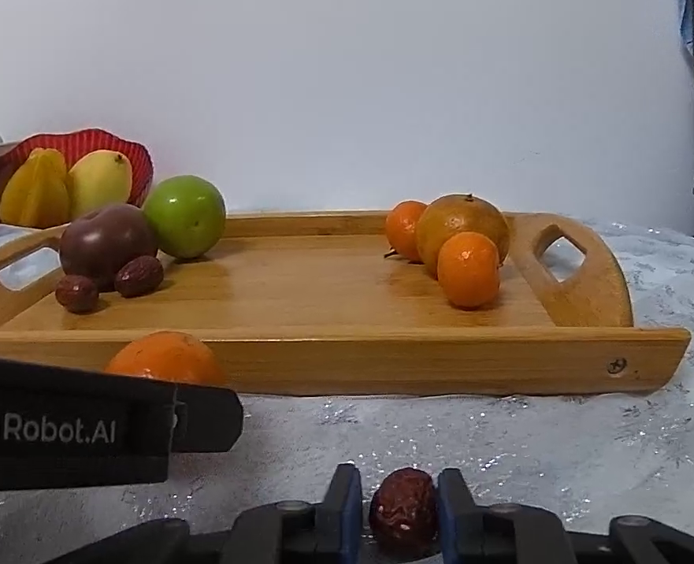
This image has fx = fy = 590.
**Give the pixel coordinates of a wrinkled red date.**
(403, 518)

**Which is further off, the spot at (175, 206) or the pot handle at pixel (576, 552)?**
pot handle not visible

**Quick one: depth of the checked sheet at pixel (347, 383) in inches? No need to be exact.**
not in the image

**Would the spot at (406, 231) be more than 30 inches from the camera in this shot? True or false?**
false

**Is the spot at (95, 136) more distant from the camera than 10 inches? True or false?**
true

